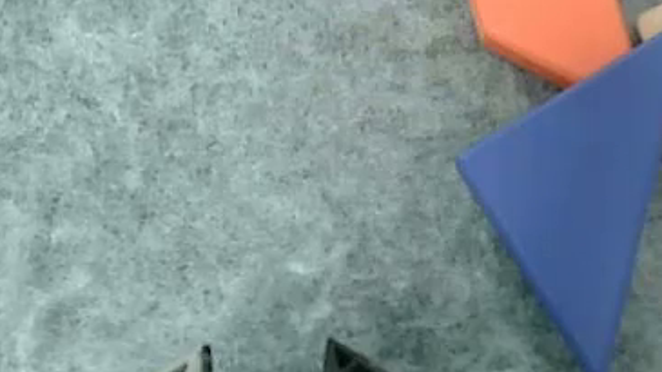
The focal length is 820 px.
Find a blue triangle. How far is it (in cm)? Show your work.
Pixel: (561, 180)
Edges: (462, 156), (648, 202)
Size in pixels = √((648 - 462)² + (202 - 156)²) = 192 px
True size ≈ 3.3 cm
Distance from the camera = focal length · true size / size in pixels = 820 · 3.3 / 192 = 14.1 cm
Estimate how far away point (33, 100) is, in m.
0.165
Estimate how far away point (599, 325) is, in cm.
14.2
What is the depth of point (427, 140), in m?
0.160
